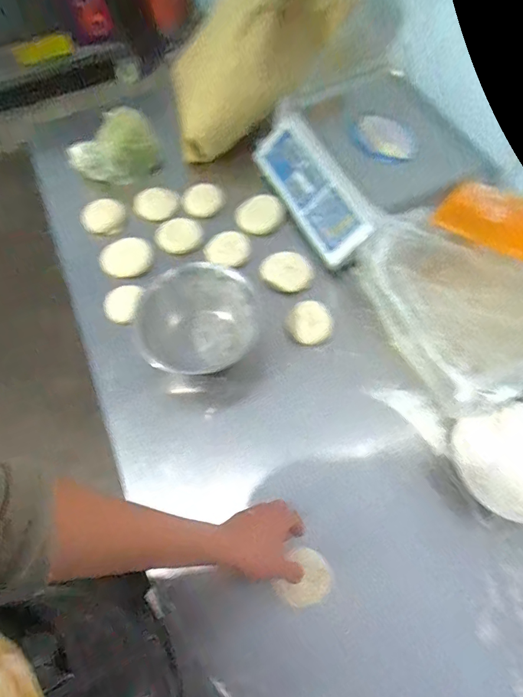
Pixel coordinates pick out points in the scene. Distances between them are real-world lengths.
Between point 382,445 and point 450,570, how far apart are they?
20.1cm

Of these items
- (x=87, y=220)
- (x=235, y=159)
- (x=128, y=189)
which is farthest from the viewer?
(x=235, y=159)

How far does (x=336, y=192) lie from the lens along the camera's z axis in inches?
31.83

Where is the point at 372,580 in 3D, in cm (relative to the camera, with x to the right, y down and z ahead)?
(17.0, 35.8, 62.3)

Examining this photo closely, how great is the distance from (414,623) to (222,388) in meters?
0.459

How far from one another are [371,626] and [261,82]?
104.0 cm

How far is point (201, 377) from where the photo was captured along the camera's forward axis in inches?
28.57

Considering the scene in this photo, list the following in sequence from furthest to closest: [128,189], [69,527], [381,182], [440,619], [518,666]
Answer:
[128,189] > [381,182] > [440,619] > [518,666] > [69,527]

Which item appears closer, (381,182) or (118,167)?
(381,182)

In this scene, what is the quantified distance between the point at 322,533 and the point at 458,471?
0.227 meters

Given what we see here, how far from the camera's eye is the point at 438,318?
25.45 inches

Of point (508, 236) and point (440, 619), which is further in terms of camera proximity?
point (508, 236)

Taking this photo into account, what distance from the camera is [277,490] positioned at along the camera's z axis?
65.5cm

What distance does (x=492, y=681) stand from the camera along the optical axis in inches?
20.34

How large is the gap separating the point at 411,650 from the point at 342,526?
0.611 feet

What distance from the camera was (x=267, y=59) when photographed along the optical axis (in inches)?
34.95

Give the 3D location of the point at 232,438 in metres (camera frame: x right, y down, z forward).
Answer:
(-0.049, 0.150, 0.687)

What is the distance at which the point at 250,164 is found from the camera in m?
1.125

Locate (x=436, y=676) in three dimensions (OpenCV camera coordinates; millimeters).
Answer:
(239, 448, 544)

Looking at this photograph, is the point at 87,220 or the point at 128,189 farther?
the point at 128,189

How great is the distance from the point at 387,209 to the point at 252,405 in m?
0.408

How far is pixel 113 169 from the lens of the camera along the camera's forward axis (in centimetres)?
93.9

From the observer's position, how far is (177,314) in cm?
74.3
